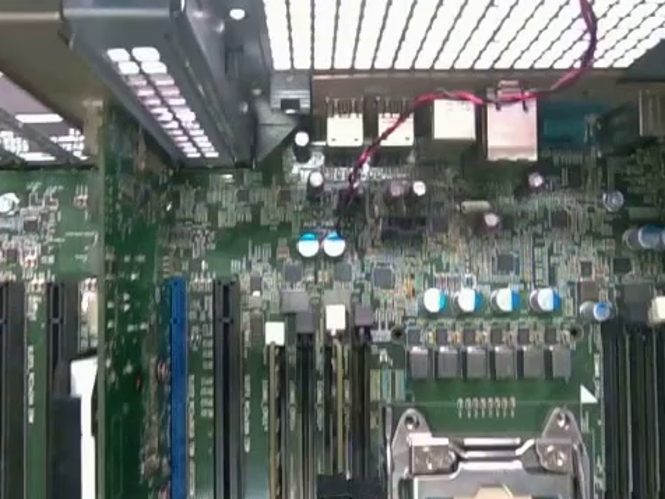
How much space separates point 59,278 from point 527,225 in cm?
17.7

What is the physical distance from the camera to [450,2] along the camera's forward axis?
0.14m

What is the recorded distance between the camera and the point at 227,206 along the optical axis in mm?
209

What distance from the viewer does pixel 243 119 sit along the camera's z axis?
185 mm

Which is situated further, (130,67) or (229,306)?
(229,306)

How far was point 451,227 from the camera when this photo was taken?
0.694 feet

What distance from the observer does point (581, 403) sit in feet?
0.68

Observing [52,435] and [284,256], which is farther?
[284,256]

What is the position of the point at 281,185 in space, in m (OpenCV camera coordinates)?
(-0.019, -0.024, 0.211)

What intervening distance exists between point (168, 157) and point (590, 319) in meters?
0.16

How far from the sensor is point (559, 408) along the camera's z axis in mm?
205

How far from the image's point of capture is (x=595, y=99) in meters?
0.20

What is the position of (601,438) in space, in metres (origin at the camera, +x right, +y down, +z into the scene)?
(0.101, 0.071, 0.205)

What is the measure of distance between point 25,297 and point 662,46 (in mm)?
226

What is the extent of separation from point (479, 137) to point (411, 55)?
0.128 feet

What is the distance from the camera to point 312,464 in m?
0.20

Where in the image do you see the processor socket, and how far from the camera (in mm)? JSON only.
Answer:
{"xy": [496, 496], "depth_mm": 194}

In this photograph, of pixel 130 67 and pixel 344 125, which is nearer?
pixel 130 67
